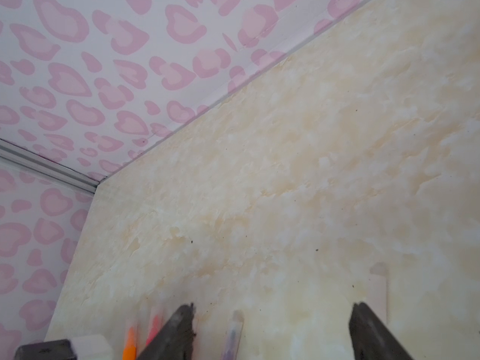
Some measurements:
[request] With pixel columns counted from the left edge, is the centre column minus the orange pen at (130, 340)'s column negative or positive?
[reply] positive
[request] If the hand sits mid-frame, which side of it, left or right, has less room to spare because of the orange pen at (130, 340)?
[reply] left
